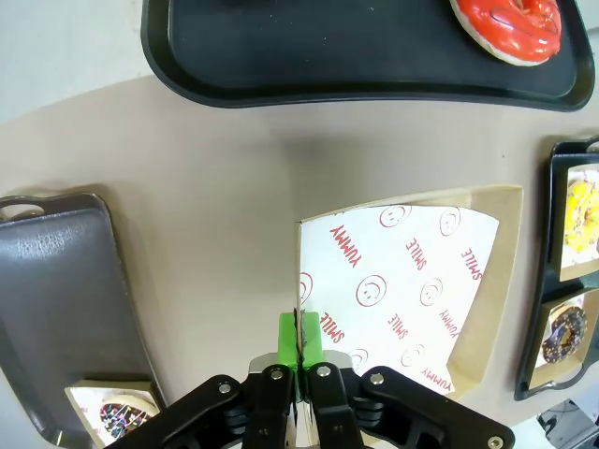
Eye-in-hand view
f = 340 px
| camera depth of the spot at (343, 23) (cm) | 28.7 |
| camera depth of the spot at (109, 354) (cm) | 35.0 |
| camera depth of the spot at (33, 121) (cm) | 28.4 |
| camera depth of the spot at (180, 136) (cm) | 30.5 |
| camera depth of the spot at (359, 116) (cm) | 31.2 |
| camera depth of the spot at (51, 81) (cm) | 27.7 |
